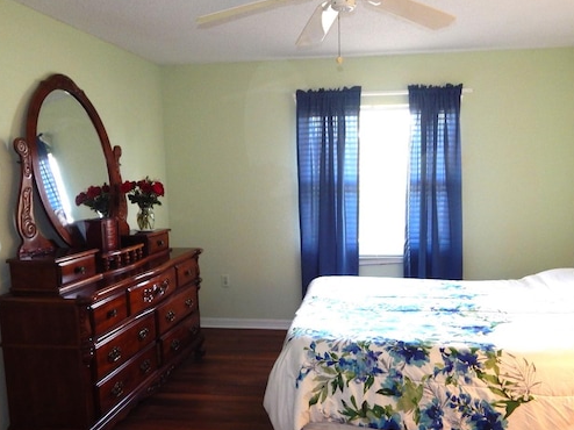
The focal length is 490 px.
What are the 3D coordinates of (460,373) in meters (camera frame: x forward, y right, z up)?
(2.18, 0.79, -0.72)

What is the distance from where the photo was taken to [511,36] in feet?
11.9

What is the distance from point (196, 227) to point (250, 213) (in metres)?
0.53

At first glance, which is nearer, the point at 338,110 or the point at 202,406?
the point at 202,406

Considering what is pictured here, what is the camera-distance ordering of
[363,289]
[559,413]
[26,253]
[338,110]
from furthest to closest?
1. [338,110]
2. [363,289]
3. [26,253]
4. [559,413]

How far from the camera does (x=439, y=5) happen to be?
2886 millimetres

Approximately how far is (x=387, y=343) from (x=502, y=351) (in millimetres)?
523

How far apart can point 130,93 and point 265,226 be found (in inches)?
61.9

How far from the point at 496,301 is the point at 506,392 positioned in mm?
926

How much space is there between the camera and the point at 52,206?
2.92 m

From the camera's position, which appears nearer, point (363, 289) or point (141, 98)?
point (363, 289)

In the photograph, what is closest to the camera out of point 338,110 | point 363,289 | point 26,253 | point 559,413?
point 559,413

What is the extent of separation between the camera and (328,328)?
2512 millimetres

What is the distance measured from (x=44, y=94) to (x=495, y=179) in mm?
3396

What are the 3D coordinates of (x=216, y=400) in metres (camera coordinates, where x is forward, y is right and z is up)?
(3.19, -0.46, -1.21)

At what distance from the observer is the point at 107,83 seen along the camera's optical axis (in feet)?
12.3

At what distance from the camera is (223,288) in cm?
465

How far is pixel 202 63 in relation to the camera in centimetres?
445

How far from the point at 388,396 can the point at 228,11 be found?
187 centimetres

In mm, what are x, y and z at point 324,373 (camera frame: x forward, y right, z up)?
(2293, 179, -752)

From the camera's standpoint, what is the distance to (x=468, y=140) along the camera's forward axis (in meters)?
4.12

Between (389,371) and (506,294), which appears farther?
(506,294)

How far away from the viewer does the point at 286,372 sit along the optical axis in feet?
7.79
